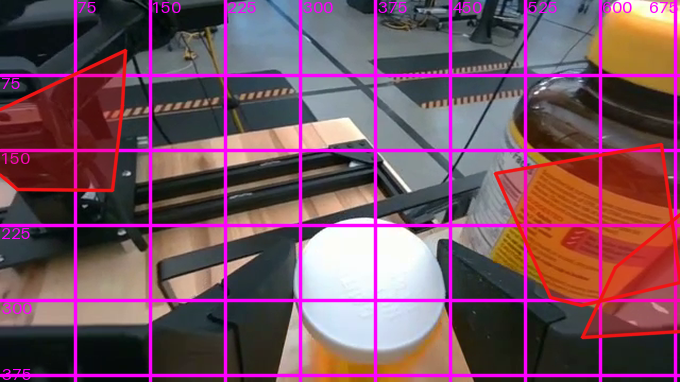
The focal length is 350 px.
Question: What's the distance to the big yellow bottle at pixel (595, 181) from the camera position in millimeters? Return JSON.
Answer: {"value_mm": 102}

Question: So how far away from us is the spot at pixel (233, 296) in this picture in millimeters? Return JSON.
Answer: {"value_mm": 68}

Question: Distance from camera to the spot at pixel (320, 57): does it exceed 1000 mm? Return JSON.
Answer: {"value": true}

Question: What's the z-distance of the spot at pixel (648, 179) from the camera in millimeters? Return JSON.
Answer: {"value_mm": 97}

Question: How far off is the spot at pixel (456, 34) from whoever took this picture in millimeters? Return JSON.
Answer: {"value_mm": 4167}

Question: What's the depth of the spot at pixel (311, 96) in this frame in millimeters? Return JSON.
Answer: {"value_mm": 2670}

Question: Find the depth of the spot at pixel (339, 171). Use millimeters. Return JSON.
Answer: {"value_mm": 474}

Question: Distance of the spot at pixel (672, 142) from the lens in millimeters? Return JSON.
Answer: {"value_mm": 98}

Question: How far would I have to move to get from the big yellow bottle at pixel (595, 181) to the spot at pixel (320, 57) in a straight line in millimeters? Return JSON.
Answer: {"value_mm": 3473}

